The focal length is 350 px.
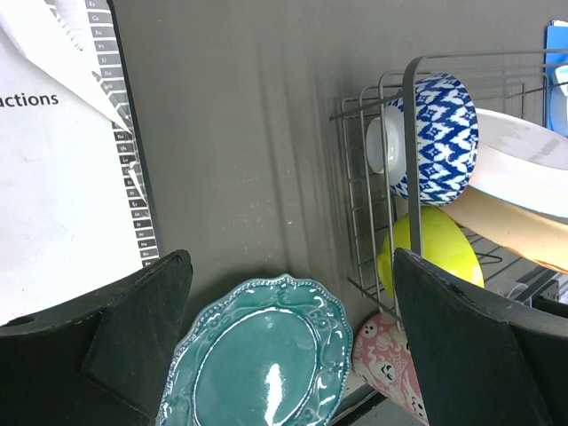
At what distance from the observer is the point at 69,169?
0.219m

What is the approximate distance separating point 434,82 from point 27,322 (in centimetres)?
29.6

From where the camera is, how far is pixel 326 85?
341 millimetres

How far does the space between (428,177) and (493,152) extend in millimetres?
61

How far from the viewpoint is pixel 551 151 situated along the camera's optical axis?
322 millimetres

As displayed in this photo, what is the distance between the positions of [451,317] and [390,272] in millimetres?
238

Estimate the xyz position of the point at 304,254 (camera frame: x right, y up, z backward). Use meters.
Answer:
(0.016, -0.041, -0.350)

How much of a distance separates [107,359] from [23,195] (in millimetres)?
180

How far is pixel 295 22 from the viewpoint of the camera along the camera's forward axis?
1.032 feet

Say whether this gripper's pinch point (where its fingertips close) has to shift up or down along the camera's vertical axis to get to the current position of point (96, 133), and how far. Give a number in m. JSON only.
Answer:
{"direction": "up", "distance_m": 0.070}

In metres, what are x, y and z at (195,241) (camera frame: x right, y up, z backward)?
(-0.077, -0.023, -0.286)

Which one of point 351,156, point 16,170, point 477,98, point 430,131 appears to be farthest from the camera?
point 477,98

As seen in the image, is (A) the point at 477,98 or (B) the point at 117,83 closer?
(B) the point at 117,83

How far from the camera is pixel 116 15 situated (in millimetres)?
237

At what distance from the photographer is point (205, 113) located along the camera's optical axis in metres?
0.279

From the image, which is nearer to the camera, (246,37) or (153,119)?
(153,119)

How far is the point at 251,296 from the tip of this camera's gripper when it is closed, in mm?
162

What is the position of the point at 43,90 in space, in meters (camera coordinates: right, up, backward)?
(-0.146, 0.074, -0.205)

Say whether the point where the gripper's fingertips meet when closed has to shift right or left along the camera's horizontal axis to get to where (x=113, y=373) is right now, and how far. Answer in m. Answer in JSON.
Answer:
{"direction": "left", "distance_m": 0.045}

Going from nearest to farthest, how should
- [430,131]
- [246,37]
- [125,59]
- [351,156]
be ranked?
[125,59] < [430,131] < [246,37] < [351,156]

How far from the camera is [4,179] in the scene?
0.675ft

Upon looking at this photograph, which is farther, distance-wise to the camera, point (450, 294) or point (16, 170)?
point (16, 170)

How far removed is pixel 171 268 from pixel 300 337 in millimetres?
250

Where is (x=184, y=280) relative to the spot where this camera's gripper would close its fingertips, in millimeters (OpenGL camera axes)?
(-43, -8, 8)

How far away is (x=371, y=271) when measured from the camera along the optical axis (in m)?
0.404

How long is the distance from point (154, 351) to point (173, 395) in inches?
7.48

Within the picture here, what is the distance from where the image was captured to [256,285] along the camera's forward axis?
11.66 inches
